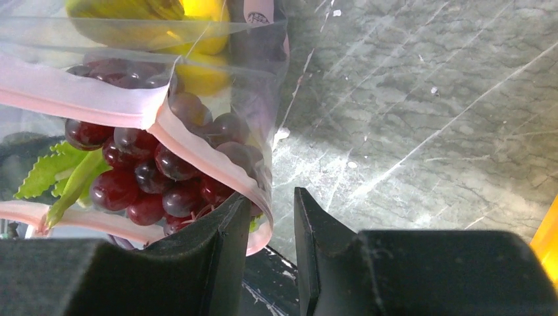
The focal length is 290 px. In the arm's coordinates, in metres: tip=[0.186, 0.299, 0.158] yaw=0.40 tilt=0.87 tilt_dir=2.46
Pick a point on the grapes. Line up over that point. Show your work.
Grapes: at (148, 178)
Spot straight below the gripper: (273, 192)
Error right in the image ≈ -0.049 m
Error up in the image ≈ 0.010 m
Image right, in the arm's axes = (cos(yaw), sin(yaw)) = (cos(0.40), sin(0.40)) = (0.921, 0.389)
Image up, in the arm's axes = (-sin(yaw), cos(yaw)) = (-0.389, 0.921)
Move = error right × image right + error up × image up = -0.049 × (0.921, 0.389) + 0.010 × (-0.389, 0.921) = (-0.049, -0.010) m
Target = tip + move = (0.186, 0.299) + (-0.049, -0.010) = (0.137, 0.289) m
Distance to move = √((-0.049)² + (-0.010)²) = 0.050 m
Lined up before moving (within 0.02 m)? 0.050 ≥ 0.02, so no
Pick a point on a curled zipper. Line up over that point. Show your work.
Curled zipper: at (197, 155)
Spot straight below the gripper: (273, 192)
Error right in the image ≈ -0.007 m
Error up in the image ≈ 0.025 m
Image right, in the arm's axes = (cos(yaw), sin(yaw)) = (cos(0.40), sin(0.40)) = (0.921, 0.389)
Image up, in the arm's axes = (-sin(yaw), cos(yaw)) = (-0.389, 0.921)
Move = error right × image right + error up × image up = -0.007 × (0.921, 0.389) + 0.025 × (-0.389, 0.921) = (-0.016, 0.020) m
Target = tip + move = (0.186, 0.299) + (-0.016, 0.020) = (0.170, 0.319) m
Distance to move = √((-0.016)² + 0.020²) = 0.026 m
Lined up before moving (within 0.02 m)? 0.026 ≥ 0.02, so no
